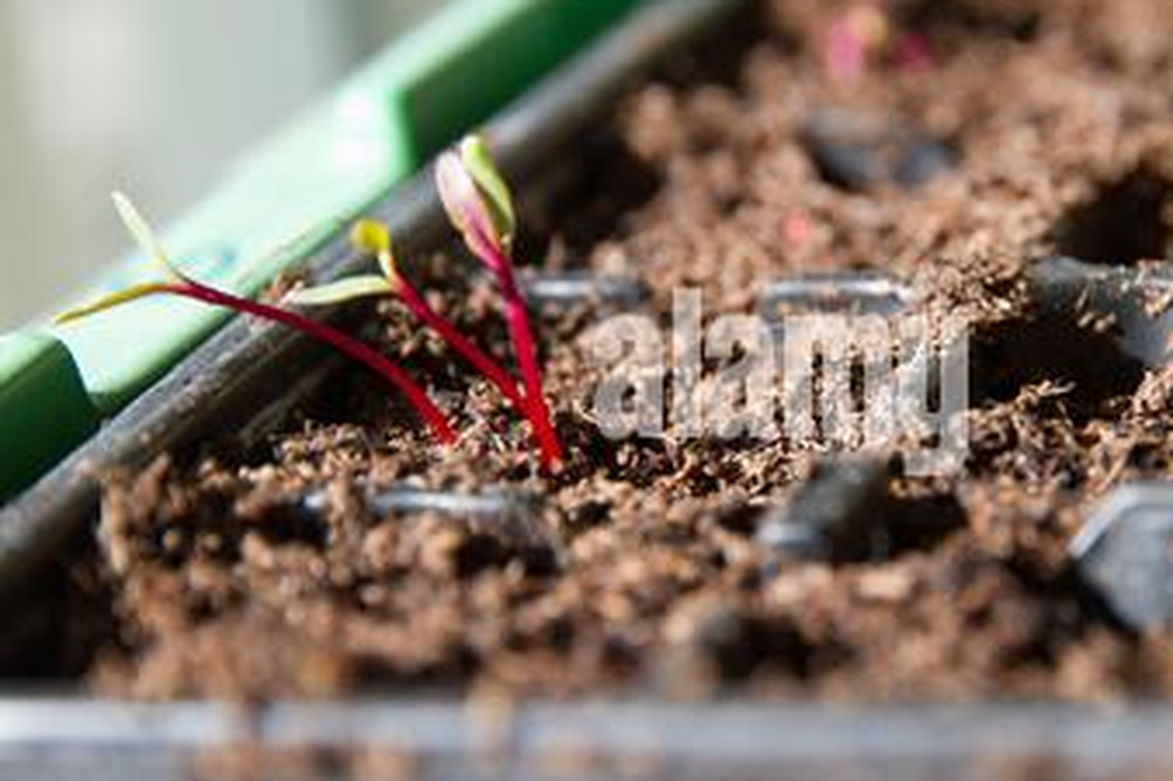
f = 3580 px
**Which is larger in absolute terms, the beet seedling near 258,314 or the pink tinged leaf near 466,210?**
the beet seedling

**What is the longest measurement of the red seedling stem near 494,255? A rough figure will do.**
about 0.03 m

